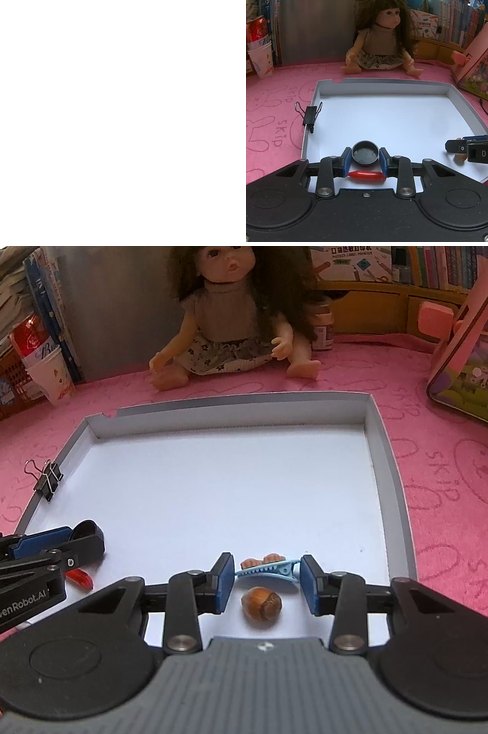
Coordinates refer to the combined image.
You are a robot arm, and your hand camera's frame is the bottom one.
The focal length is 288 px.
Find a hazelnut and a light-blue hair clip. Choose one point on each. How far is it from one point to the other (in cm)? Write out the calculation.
Hazelnut: pixel (262, 607), depth ≈ 14.9 cm
Light-blue hair clip: pixel (268, 568), depth ≈ 16.5 cm
Offset in the image plane ≈ 1.8 cm
Depth offset = 16.5 - 14.9 = 1.6 cm
Distance = sqrt(offset in the image plane^2 + depth offset^2) = sqrt(1.8^2 + 1.6^2) = 2.4 cm
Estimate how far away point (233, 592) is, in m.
0.17
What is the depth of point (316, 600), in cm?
9.6
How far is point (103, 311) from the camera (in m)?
0.35
